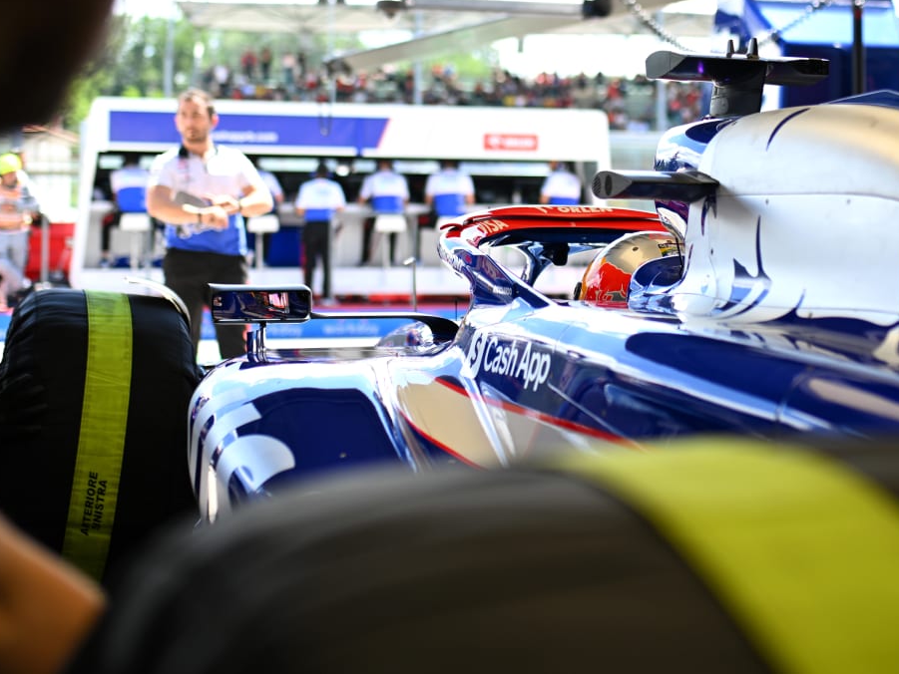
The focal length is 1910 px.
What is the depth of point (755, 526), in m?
3.080
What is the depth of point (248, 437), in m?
4.376
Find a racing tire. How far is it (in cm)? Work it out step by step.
Pixel: (59, 426)
Endpoints: (79, 566), (105, 293)
Span in pixels = √((105 - 79)² + (566 - 293)²) = 274 px
Actual span ≈ 65.9 cm
Distance = focal length × actual span / span in pixels = 1910 × 65.9 / 274 = 459.4 cm
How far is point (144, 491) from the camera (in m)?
4.591
